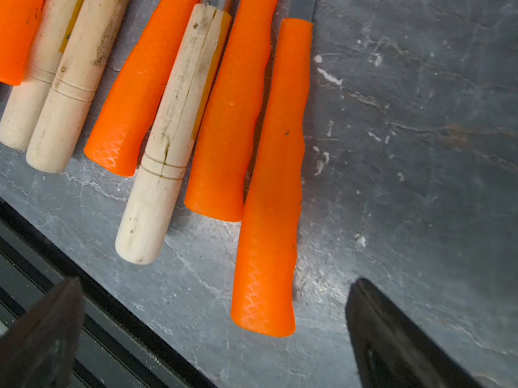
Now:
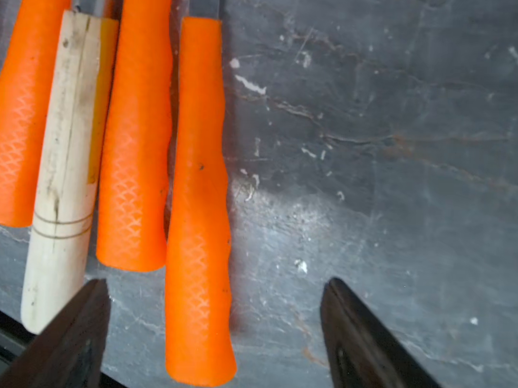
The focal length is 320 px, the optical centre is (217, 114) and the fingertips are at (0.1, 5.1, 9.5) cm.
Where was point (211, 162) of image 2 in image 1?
[294, 130]
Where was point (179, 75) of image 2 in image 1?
[274, 60]
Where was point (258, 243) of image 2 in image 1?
[323, 215]
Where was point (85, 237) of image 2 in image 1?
[179, 184]
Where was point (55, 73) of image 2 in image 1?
[182, 47]
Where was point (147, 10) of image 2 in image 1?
[258, 9]
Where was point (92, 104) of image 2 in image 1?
[206, 73]
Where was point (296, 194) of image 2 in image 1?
[361, 173]
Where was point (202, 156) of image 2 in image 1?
[287, 124]
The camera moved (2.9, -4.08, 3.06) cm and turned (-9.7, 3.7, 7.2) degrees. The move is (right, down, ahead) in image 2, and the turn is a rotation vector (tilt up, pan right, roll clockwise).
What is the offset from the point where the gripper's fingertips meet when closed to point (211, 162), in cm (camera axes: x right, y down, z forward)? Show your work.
Same point in image 1: (294, 130)
Lens distortion: small
With the camera's turn undone = (294, 130) rotated by (9.7, -3.7, -7.2) degrees = (271, 67)
Disparity in y = 67 - 162 = -95 px
Pixels from centre = 67 - 114 = -47 px
Depth = (focal length · move down - pixels from centre · move ahead) / disparity = (320 · (-4.08) - (-47) · 3.06) / (-95) = (-1305.6 - (-143.82)) / (-95) = -1161.78 / (-95) = 12.2 cm
Right of the camera = (x - centre x) · depth / focal length = (211 - 217) · 12.2 / 320 = -0.2 cm
Down from the camera = (y - centre y) · depth / focal length = (162 - 114) · 12.2 / 320 = 1.8 cm
Offset = (right, down, depth) - fingertips = (-0.2, 1.8, 12.2) - (0.1, 5.1, 9.5) = (-0.3, -3.3, 2.7) cm
Between the fingers? no
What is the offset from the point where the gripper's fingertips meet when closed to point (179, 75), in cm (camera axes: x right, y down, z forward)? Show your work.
Same point in image 1: (274, 60)
Lens distortion: small
With the camera's turn undone = (274, 60) rotated by (9.7, -3.7, -7.2) degrees = (244, -3)
Disparity in y = -3 - 75 = -78 px
Pixels from centre = -3 - 114 = -117 px
Depth = (focal length · move down - pixels from centre · move ahead) / disparity = (320 · (-4.08) - (-117) · 3.06) / (-78) = (-1305.6 - (-358.02)) / (-78) = -947.58 / (-78) = 12.1 cm
Right of the camera = (x - centre x) · depth / focal length = (179 - 217) · 12.1 / 320 = -1.4 cm
Down from the camera = (y - centre y) · depth / focal length = (75 - 114) · 12.1 / 320 = -1.5 cm
Offset = (right, down, depth) - fingertips = (-1.4, -1.5, 12.1) - (0.1, 5.1, 9.5) = (-1.5, -6.6, 2.6) cm
Between the fingers? no
